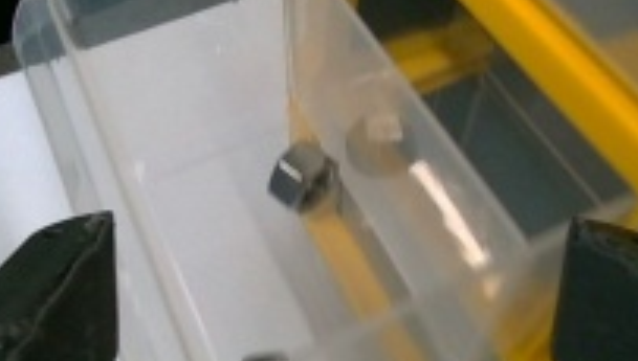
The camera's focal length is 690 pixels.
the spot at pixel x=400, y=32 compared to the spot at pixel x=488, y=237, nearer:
spot at pixel x=488, y=237
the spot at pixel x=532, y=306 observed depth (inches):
6.7
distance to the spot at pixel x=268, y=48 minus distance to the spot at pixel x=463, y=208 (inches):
3.6
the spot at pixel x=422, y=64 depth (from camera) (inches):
10.5
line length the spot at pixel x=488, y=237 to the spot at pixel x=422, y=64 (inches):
5.1
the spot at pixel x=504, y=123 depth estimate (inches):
10.9
